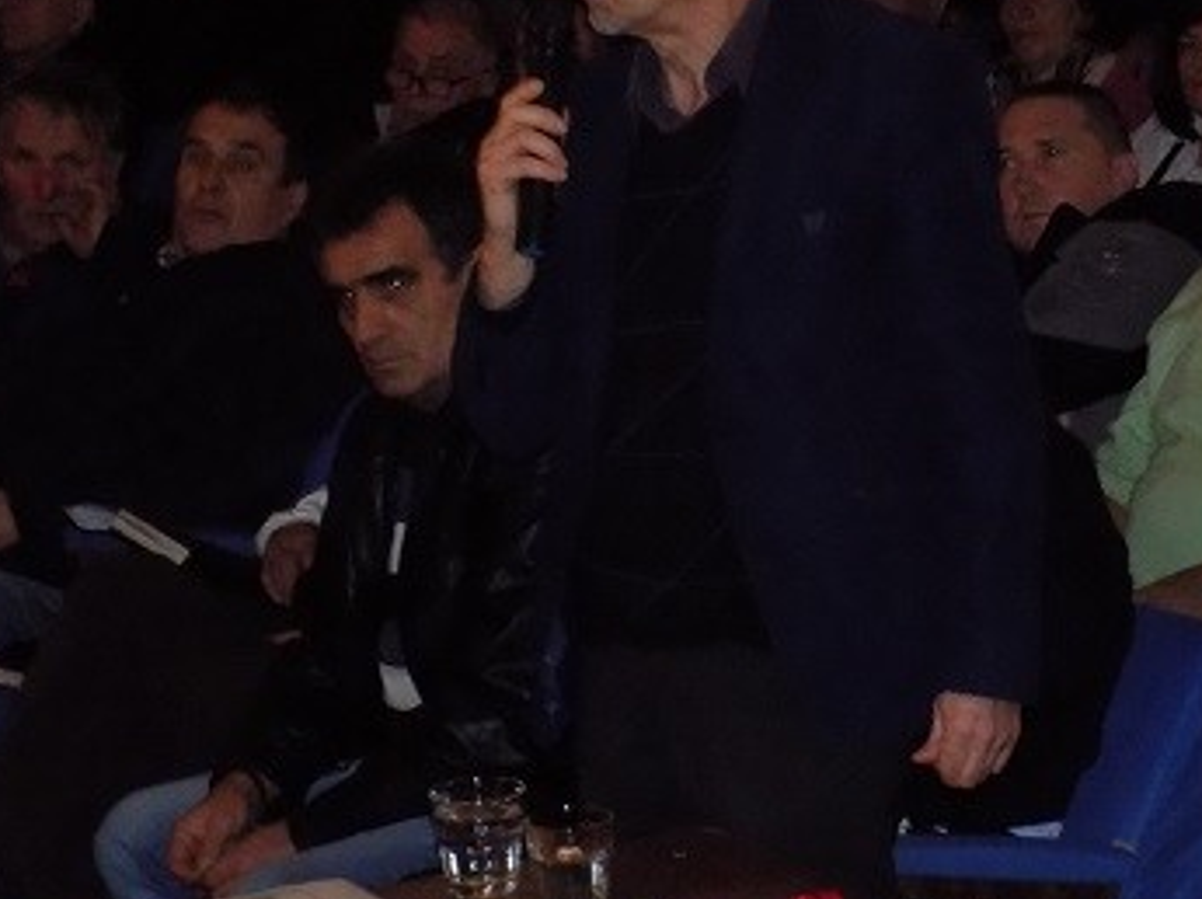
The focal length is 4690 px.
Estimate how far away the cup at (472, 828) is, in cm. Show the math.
Edge pixels: (478, 774), (478, 898)
Real size ≈ 10.2 cm
Apparent size = 898 - 774 = 124 px
Depth = focal length · real size / apparent size = 4690 · 10.2 / 124 = 385.8 cm
